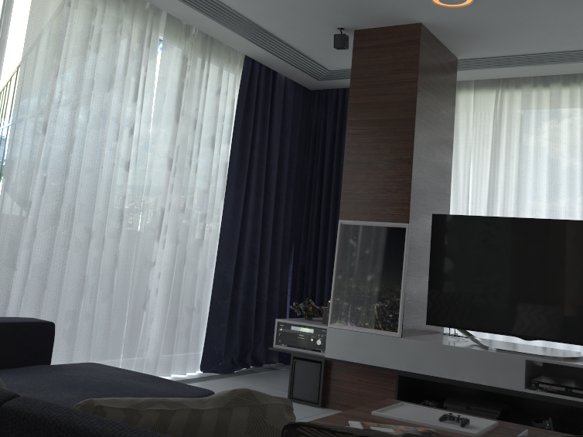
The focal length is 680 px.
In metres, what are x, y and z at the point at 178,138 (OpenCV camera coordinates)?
(-0.83, -0.58, 4.96)

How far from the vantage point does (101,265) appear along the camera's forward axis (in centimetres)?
440

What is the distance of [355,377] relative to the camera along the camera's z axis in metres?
4.47

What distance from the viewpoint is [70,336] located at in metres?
4.22

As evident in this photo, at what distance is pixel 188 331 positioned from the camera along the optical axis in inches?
204

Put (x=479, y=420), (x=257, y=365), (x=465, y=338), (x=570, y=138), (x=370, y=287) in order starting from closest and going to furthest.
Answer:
1. (x=479, y=420)
2. (x=370, y=287)
3. (x=465, y=338)
4. (x=570, y=138)
5. (x=257, y=365)

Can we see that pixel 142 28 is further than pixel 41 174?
Yes

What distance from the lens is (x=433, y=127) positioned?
4724mm

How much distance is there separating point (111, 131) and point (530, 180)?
10.8ft

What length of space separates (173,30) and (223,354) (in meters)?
2.54

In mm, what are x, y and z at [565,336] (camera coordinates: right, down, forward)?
(1555, 660, 4002)

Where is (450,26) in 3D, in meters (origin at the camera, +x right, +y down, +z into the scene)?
(1.07, -1.29, 4.50)

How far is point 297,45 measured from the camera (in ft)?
17.0

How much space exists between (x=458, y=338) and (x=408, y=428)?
2310mm

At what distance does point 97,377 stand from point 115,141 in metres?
1.87

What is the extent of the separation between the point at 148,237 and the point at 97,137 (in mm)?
840

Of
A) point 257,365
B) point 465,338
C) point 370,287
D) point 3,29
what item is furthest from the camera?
point 257,365

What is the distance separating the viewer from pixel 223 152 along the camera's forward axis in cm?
547

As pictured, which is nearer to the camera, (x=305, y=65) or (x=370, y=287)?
(x=370, y=287)

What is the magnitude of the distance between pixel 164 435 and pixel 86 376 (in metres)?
2.11

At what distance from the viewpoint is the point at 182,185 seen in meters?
5.02

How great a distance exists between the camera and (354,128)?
4.65m

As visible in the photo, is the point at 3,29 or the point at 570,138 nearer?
the point at 3,29
